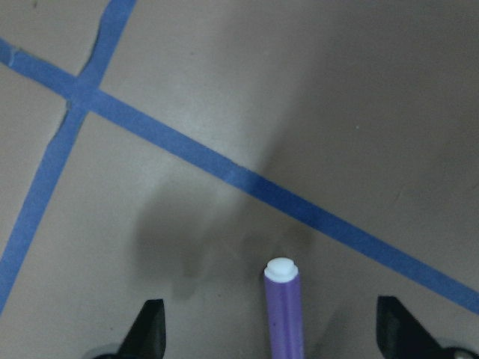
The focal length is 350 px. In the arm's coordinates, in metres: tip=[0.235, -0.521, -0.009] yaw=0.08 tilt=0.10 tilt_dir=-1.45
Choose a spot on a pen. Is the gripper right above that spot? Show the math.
Pen: at (284, 310)
Spot straight below the gripper: (268, 305)
Offset right in the image ≈ 0.007 m
Offset up in the image ≈ 0.000 m
Image right, in the arm's axes = (cos(yaw), sin(yaw)) = (cos(0.08), sin(0.08)) = (0.997, 0.080)
Image up, in the arm's axes = (-sin(yaw), cos(yaw)) = (-0.080, 0.997)
Move = offset right × image right + offset up × image up = 0.007 × (0.997, 0.080) + 0.000 × (-0.080, 0.997) = (0.007, 0.001) m
New position = tip + move = (0.235, -0.521) + (0.007, 0.001) = (0.242, -0.520) m
Length of the move = √(0.007² + 0.001²) = 0.007 m
Lined up (within 0.02 m)? 0.007 < 0.02, so yes
